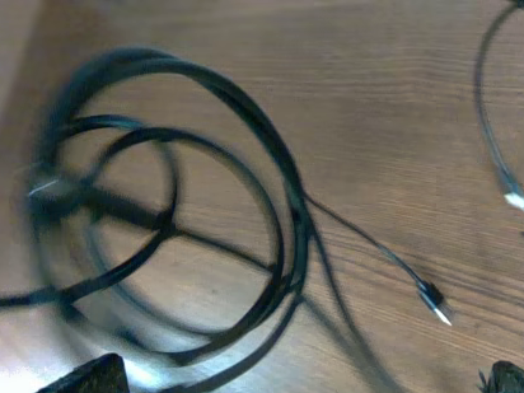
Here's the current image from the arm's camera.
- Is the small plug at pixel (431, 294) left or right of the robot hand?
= right
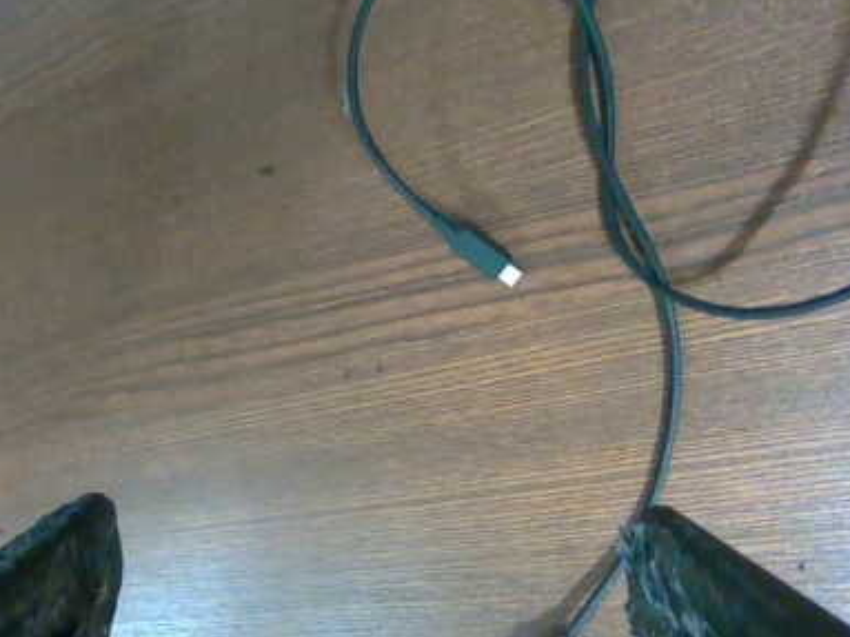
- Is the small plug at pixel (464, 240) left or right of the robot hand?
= right
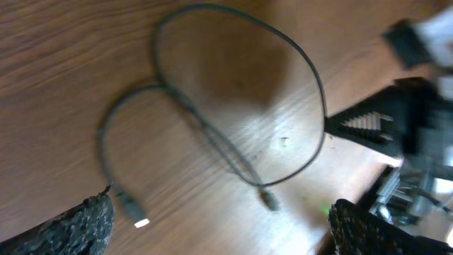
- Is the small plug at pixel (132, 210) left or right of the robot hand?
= left
